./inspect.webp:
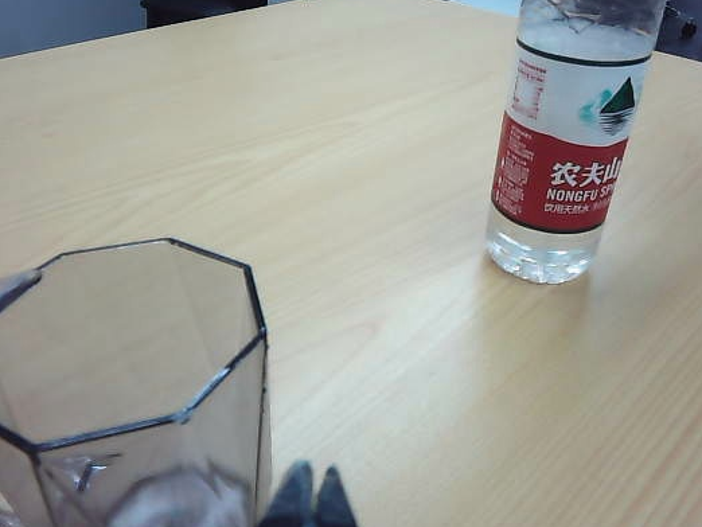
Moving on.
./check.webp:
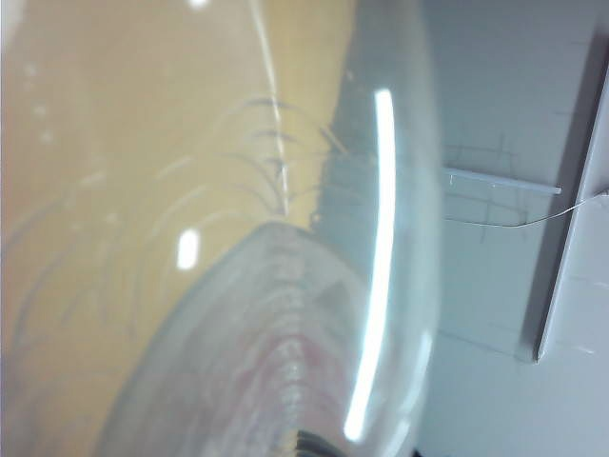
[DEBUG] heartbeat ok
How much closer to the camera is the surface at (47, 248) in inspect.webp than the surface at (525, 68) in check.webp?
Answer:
46.8 centimeters
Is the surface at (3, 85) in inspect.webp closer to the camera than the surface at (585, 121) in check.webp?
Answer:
yes
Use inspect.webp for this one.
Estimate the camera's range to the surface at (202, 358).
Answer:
22.3 centimeters
